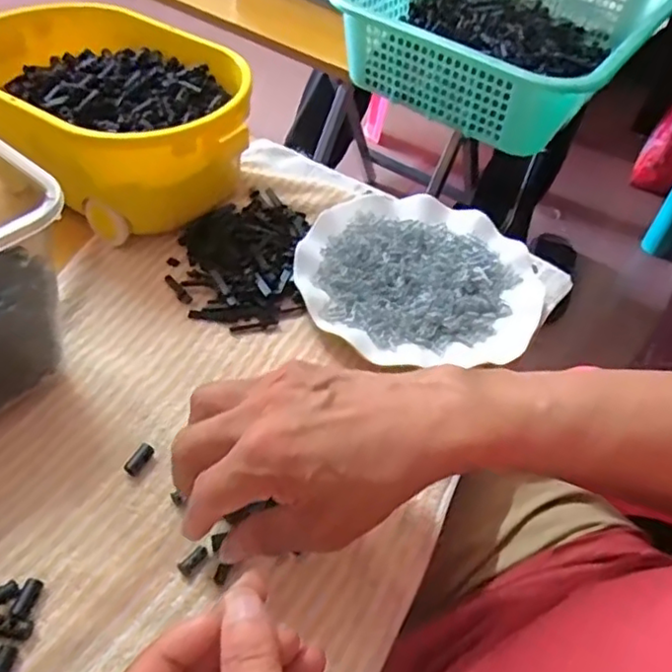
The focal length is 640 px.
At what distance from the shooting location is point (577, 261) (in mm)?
1269

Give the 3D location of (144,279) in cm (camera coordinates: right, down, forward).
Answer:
(-14.4, -4.2, 48.0)

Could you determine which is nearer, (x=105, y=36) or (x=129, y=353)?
(x=129, y=353)

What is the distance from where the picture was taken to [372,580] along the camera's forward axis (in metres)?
0.342

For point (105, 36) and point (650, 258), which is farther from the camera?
point (650, 258)

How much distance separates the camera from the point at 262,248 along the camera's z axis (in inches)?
18.80

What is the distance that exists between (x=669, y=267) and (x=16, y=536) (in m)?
1.384

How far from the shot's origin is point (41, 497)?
1.197ft

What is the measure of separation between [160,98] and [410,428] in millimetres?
344

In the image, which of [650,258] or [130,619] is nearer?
[130,619]

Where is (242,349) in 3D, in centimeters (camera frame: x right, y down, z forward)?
(-6.5, 1.0, 44.4)

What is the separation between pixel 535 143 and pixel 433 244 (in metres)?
0.216

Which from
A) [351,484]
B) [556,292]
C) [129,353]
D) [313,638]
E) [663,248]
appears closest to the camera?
[351,484]

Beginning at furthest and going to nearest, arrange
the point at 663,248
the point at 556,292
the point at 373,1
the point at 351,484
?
the point at 663,248
the point at 373,1
the point at 556,292
the point at 351,484

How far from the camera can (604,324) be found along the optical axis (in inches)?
50.80

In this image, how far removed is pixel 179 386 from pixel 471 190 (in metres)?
0.907

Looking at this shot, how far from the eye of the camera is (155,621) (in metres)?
0.323

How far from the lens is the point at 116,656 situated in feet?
1.020

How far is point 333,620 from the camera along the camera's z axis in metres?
0.326

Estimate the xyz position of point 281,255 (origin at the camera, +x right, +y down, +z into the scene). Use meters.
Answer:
(-0.041, -0.061, 0.481)

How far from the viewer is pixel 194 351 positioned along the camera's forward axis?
44.0cm

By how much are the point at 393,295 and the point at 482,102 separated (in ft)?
0.888

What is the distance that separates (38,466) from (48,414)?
0.035 metres
